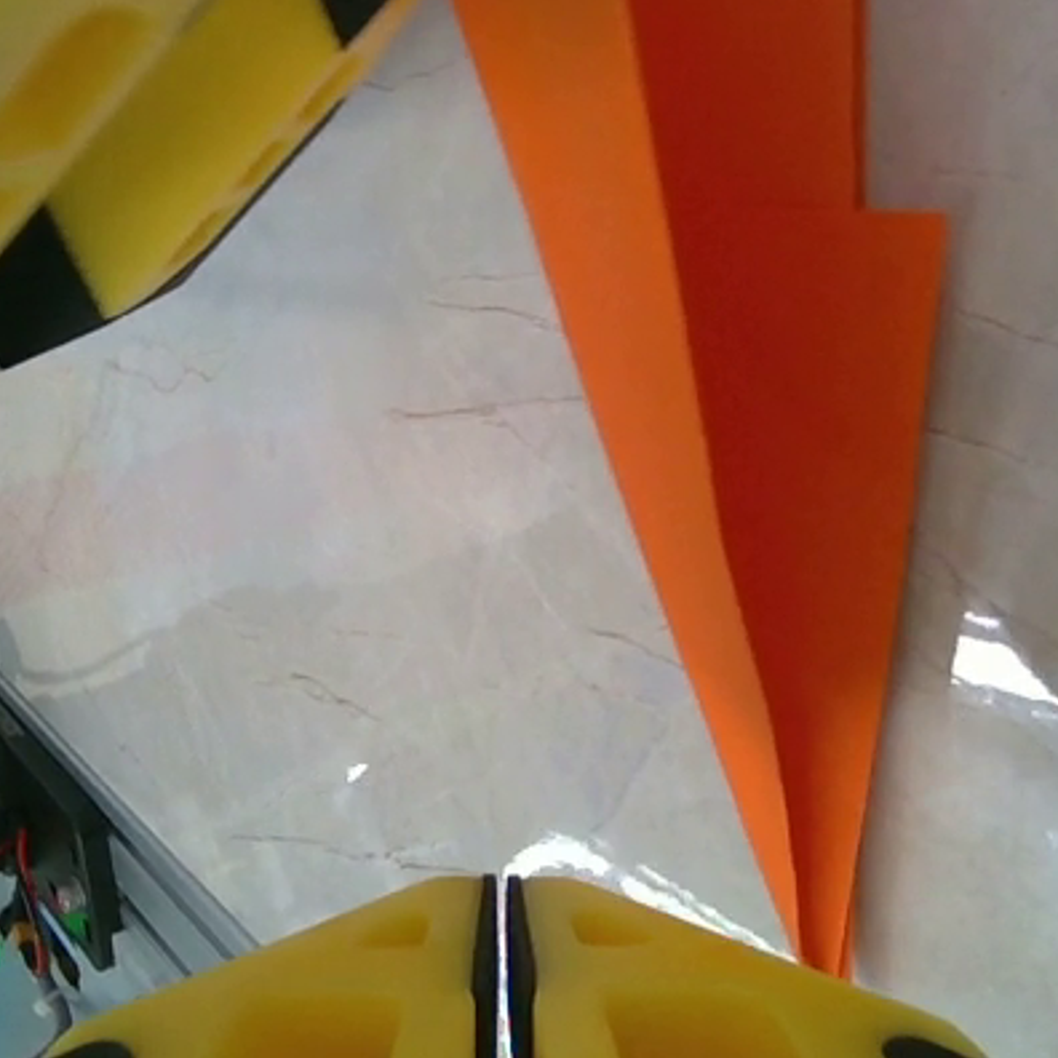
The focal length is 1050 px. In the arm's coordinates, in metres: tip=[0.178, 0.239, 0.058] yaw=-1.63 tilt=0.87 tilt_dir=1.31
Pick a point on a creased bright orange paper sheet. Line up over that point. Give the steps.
Creased bright orange paper sheet: at (666, 36)
Spot straight below the gripper: (816, 747)
Error right in the image: about -0.023 m
Error up in the image: about 0.079 m
Image right, in the arm's axes = (cos(yaw), sin(yaw)) = (cos(-1.63), sin(-1.63)) = (-0.059, -0.998)
Image up, in the arm's axes = (-sin(yaw), cos(yaw)) = (0.998, -0.059)
Move = error right * image right + error up * image up = -0.023 * (-0.059, -0.998) + 0.079 * (0.998, -0.059) = (0.080, 0.018) m
New position = tip + move = (0.178, 0.239) + (0.080, 0.018) = (0.258, 0.257) m
Length of the move = sqrt(0.080^2 + 0.018^2) = 0.082 m
Lined up before moving (within 0.02 m)? 0.082 >= 0.02, so no
